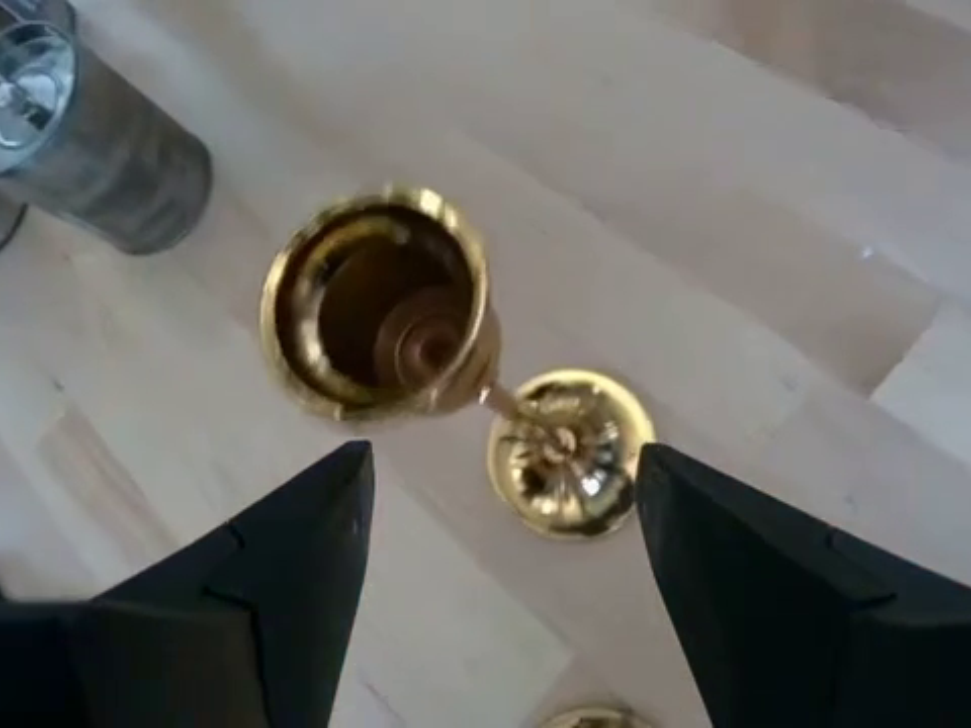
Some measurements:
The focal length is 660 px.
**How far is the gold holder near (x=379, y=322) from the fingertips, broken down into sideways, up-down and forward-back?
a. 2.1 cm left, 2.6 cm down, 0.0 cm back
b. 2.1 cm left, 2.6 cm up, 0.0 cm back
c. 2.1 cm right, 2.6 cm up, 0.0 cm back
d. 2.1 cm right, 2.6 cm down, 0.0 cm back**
b

